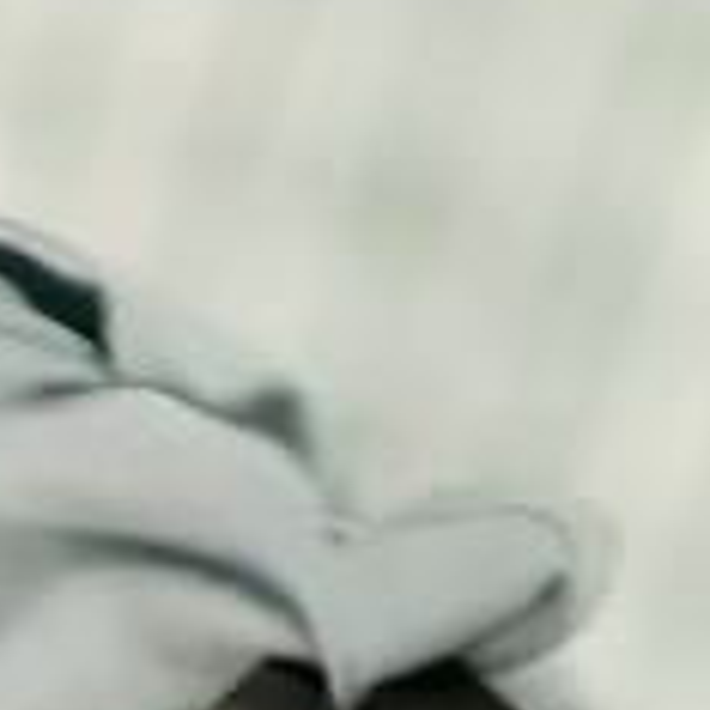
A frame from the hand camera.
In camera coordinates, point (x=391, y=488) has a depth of 51.5 cm.
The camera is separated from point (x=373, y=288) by 52.8 cm.
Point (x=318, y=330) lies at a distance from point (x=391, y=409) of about 4.3 cm.
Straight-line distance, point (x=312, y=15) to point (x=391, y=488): 18.6 cm.
